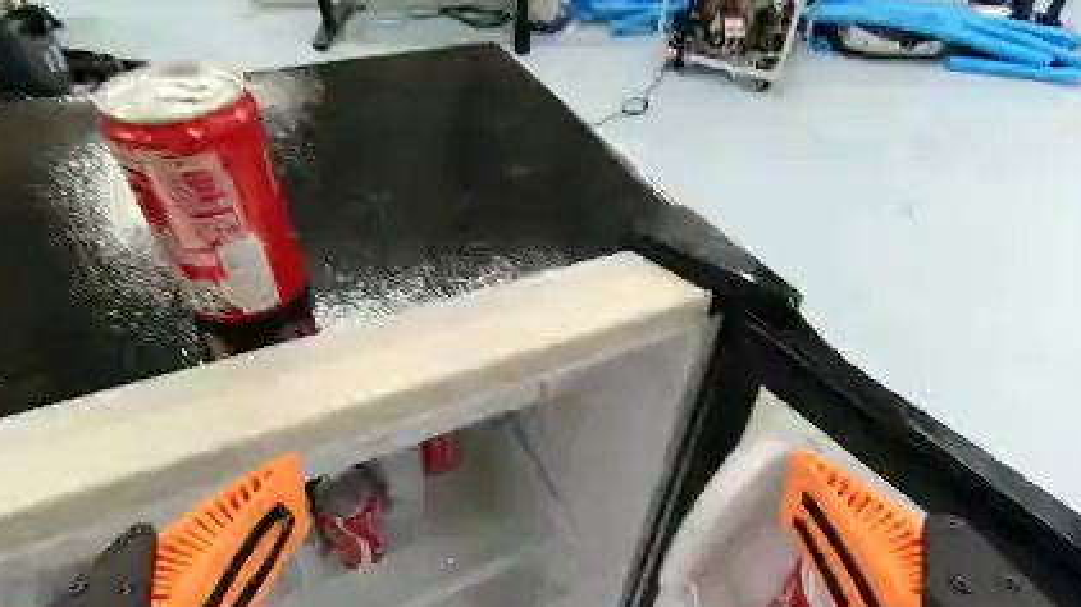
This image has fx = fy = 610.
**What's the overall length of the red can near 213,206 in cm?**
11.1 centimeters

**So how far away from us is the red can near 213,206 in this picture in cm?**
25.0 centimeters

